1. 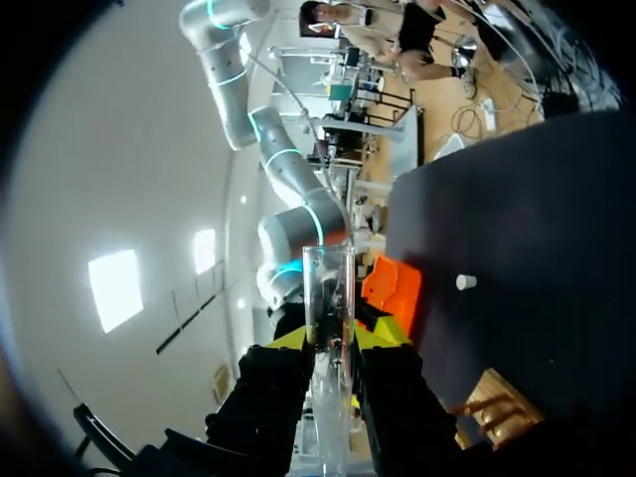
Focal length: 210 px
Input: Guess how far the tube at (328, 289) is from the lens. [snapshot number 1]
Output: 0.3ft
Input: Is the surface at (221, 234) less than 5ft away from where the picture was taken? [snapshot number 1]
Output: no
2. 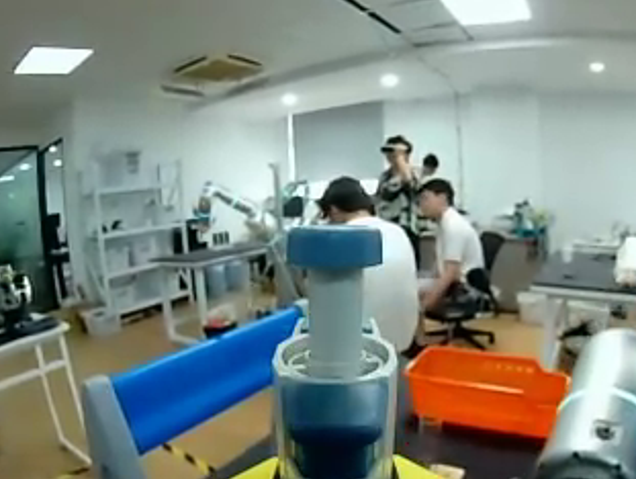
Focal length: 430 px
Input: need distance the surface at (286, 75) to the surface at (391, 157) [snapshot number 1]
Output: 15.1ft
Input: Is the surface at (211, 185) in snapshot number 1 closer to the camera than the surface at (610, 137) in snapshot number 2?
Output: yes
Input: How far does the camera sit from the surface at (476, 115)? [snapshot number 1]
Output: 3.1ft
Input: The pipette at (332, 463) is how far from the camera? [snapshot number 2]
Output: 0.3ft
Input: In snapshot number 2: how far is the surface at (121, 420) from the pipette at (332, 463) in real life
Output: 0.9ft
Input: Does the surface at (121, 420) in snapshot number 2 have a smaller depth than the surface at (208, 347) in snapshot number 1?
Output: yes
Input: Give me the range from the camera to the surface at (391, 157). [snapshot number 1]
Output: 7.7ft
